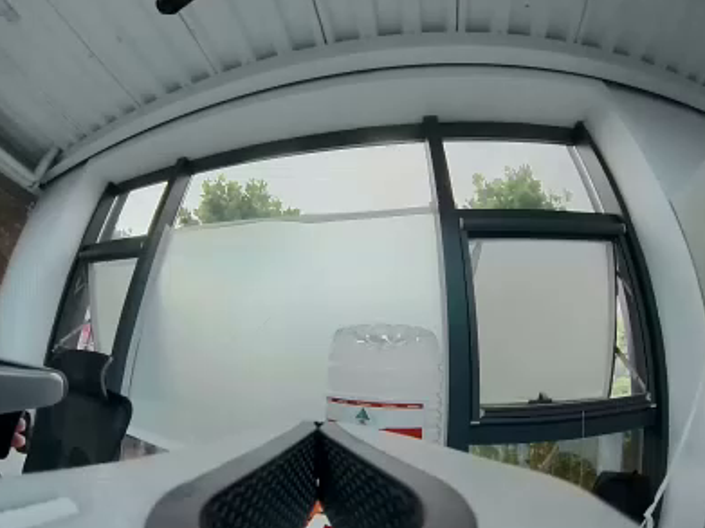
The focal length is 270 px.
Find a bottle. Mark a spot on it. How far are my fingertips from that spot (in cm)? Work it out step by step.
Where the fingertips would meet: pixel (307, 414), depth: about 10.7 cm
Bottle: pixel (384, 384), depth: about 47.3 cm
Ahead = object depth - fingertip depth = 47.3 - 10.7 = 36.6 cm
Right of the fingertips: about 11.7 cm
Down from the fingertips: about 12.6 cm
Total distance = sqrt(ahead^2 + right^2 + down^2) = sqrt(36.6^2 + 11.7^2 + 12.6^2) = 40.4 cm
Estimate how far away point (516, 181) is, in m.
1.165
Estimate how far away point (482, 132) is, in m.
1.244
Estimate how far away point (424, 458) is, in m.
0.077
